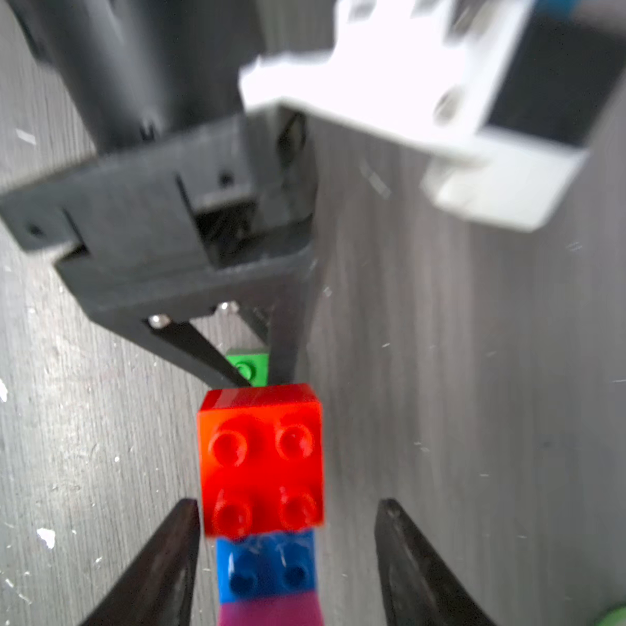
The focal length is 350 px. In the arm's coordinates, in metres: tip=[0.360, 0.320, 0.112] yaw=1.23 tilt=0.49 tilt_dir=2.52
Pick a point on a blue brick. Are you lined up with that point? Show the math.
Blue brick: at (264, 564)
Where the gripper would land: (302, 515)
Offset right in the image ~ -0.009 m
Offset up in the image ~ -0.018 m
Image right, in the arm's axes = (cos(yaw), sin(yaw)) = (cos(1.23), sin(1.23)) = (0.334, 0.942)
Image up, in the arm's axes = (-sin(yaw), cos(yaw)) = (-0.942, 0.334)
Move = offset right * image right + offset up * image up = -0.009 * (0.334, 0.942) + (-0.018) * (-0.942, 0.334) = (0.014, -0.014) m
Target = tip + move = (0.360, 0.320) + (0.014, -0.014) = (0.374, 0.306) m
Distance to move = sqrt(0.014**2 + (-0.014)**2) = 0.01980 m
Lined up (within 0.02 m)? 0.01980 < 0.02, so yes
